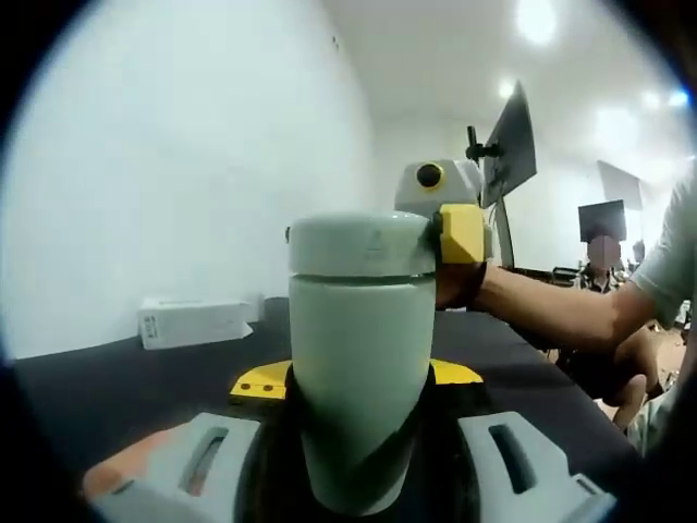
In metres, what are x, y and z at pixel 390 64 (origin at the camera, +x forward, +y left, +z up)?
(1.424, -0.317, 1.692)

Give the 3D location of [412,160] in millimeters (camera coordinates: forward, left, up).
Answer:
(2276, -636, 1091)

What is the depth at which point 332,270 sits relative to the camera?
70mm

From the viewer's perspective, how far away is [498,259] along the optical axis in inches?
82.57

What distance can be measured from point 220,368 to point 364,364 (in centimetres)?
26.6

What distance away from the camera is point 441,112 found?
6.634ft

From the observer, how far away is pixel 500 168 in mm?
701

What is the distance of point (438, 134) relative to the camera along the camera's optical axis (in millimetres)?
2169

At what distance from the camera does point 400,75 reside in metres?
1.56

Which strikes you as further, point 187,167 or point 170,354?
point 187,167

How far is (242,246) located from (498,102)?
2.62 m

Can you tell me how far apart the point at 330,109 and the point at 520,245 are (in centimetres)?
227.3

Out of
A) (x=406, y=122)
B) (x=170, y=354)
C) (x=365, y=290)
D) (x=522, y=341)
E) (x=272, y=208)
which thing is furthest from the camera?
(x=406, y=122)

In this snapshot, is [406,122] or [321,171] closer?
[321,171]

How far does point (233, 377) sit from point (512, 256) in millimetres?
759

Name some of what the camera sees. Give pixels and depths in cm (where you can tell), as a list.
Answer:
- black table (142, 387)
- lid (363, 245): 6.8 cm

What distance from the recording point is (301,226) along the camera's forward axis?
0.08 m

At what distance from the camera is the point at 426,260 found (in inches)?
2.99
